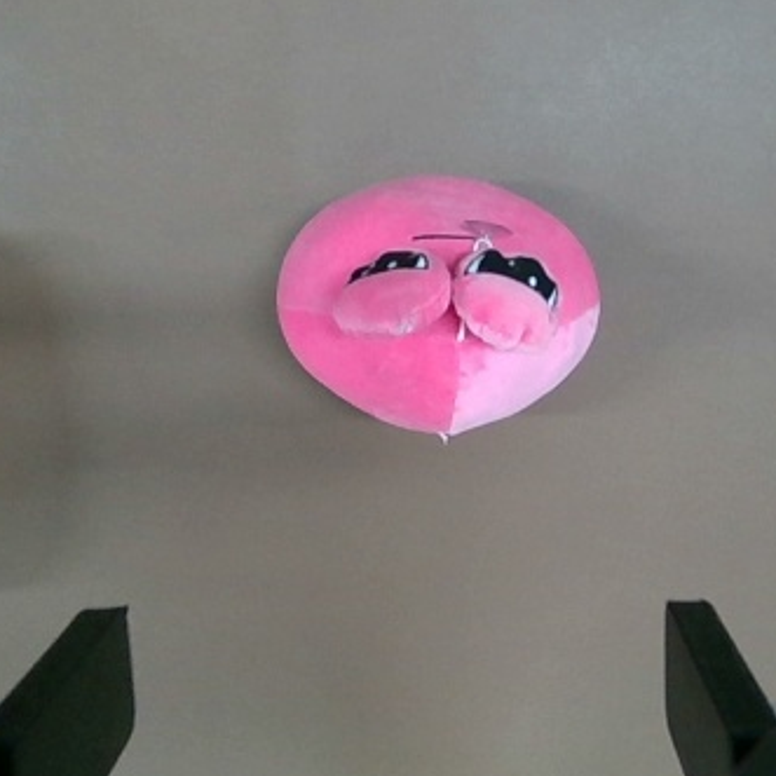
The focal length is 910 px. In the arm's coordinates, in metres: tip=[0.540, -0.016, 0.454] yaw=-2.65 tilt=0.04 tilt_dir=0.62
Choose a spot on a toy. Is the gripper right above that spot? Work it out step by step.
Toy: pixel (437, 296)
Going straight down, the gripper lands at: (458, 334)
Offset right in the image ≈ -0.009 m
Offset up in the image ≈ 0.024 m
Image right, in the arm's axes = (cos(yaw), sin(yaw)) = (cos(-2.65), sin(-2.65)) = (-0.882, -0.472)
Image up, in the arm's axes = (-sin(yaw), cos(yaw)) = (0.472, -0.882)
Move = offset right × image right + offset up × image up = -0.009 × (-0.882, -0.472) + 0.024 × (0.472, -0.882) = (0.019, -0.017) m
New position = tip + move = (0.540, -0.016) + (0.019, -0.017) = (0.559, -0.033) m
Distance to move = √(0.019² + (-0.017)²) = 0.025 m
Lined up (within 0.02 m)? 0.025 ≥ 0.02, so no
